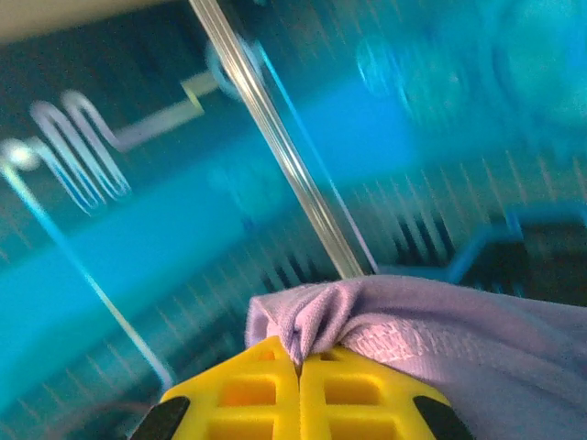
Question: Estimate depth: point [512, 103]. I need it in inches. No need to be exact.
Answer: 19 in

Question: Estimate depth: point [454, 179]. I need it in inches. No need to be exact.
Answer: 24 in

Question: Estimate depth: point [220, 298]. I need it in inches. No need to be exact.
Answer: 31 in

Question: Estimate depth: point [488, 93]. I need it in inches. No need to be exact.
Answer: 19 in

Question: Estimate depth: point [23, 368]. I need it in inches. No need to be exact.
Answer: 23 in

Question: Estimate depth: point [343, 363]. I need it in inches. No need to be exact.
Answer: 3 in

